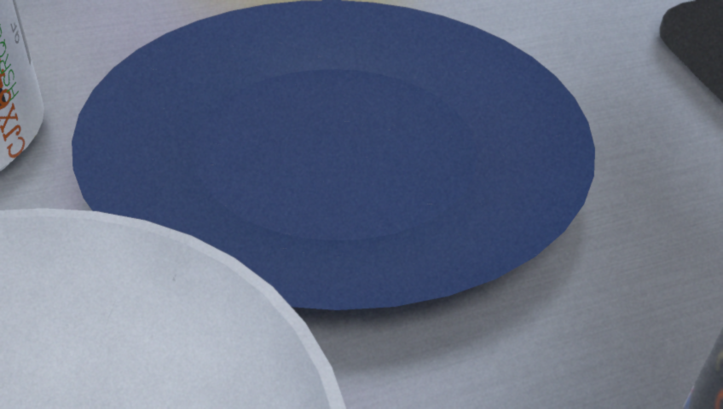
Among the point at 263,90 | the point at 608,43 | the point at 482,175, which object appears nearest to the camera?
the point at 482,175

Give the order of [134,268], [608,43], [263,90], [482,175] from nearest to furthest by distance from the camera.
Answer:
1. [134,268]
2. [482,175]
3. [263,90]
4. [608,43]

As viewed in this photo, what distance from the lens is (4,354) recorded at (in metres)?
0.207

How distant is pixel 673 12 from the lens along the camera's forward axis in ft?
1.204

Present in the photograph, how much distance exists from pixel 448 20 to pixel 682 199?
123mm

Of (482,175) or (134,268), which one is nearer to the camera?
(134,268)

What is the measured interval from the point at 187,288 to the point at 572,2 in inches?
10.56

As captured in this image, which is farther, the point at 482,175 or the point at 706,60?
the point at 706,60

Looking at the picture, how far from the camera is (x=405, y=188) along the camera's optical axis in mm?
275

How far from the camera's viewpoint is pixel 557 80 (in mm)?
310

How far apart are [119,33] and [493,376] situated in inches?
9.04

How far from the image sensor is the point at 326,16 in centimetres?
34.6

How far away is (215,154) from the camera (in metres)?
0.286

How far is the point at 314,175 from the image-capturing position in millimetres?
279

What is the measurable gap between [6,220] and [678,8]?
0.302 meters

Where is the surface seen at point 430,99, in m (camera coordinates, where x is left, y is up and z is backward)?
(-0.027, 0.041, -0.317)

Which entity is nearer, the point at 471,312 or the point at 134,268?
the point at 134,268

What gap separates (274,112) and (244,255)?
8.5cm

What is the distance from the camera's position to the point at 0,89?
262 millimetres

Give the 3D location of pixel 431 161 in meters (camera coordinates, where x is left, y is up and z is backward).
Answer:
(-0.025, 0.015, -0.287)

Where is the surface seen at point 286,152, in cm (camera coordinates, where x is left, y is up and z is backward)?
(2.7, 1.8, -28.8)

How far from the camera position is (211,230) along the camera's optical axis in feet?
0.809

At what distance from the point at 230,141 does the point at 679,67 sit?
0.646ft
